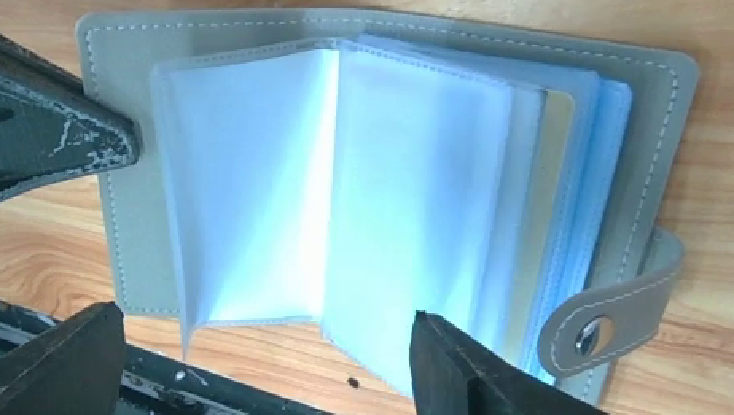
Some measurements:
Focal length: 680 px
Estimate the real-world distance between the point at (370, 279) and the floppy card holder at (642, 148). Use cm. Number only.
8.2
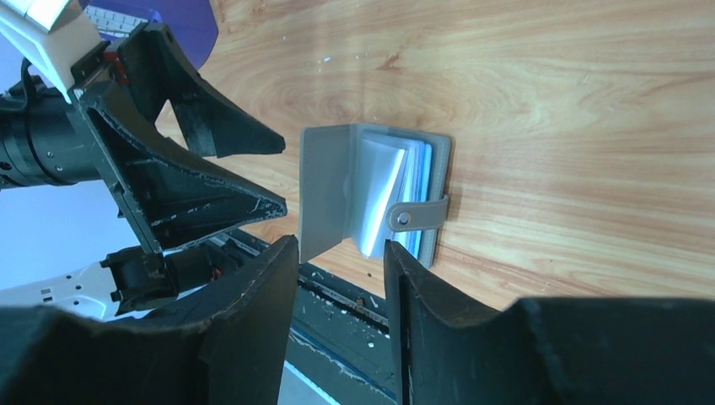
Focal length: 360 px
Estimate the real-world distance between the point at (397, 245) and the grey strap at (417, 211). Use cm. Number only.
12.6
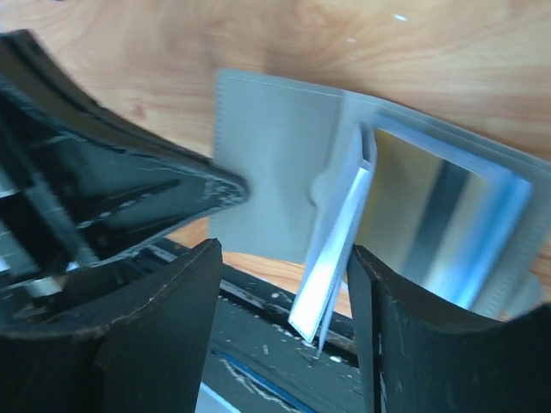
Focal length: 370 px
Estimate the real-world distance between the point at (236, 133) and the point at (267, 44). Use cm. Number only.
6.0
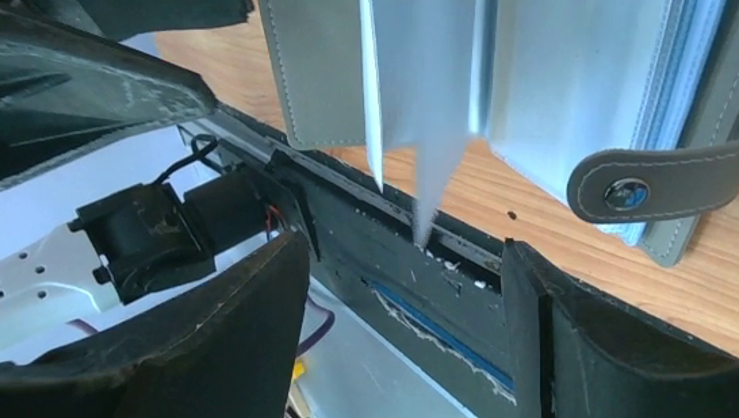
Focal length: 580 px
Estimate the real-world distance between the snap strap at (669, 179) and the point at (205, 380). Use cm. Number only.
9.8
